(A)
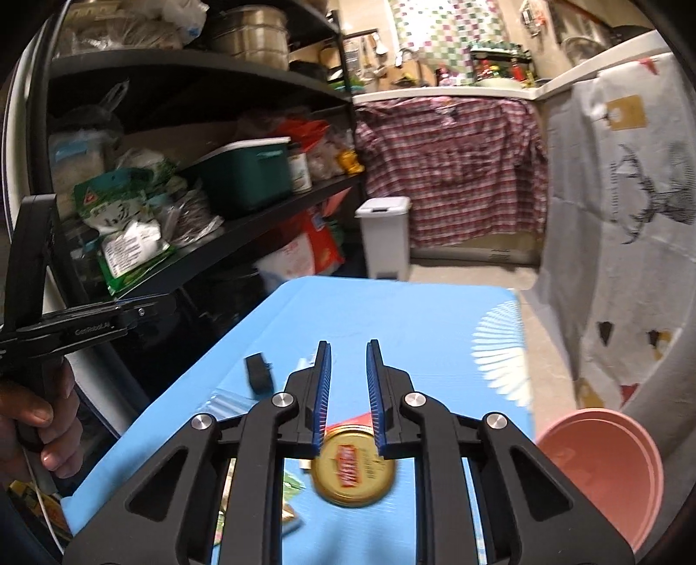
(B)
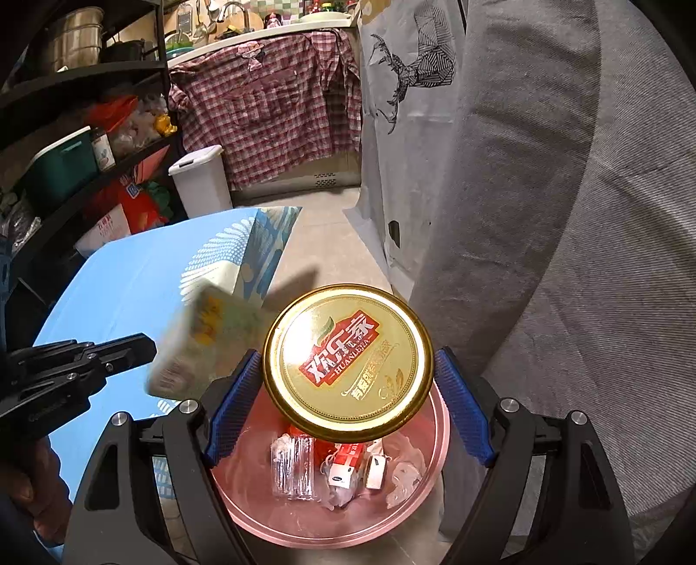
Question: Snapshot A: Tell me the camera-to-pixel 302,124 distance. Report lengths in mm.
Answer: 737 millimeters.

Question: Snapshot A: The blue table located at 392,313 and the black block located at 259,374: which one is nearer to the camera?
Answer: The black block.

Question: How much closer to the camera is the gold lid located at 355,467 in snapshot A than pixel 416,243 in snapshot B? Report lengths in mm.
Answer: 261 millimeters.

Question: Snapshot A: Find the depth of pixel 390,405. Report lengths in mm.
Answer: 76 millimeters.

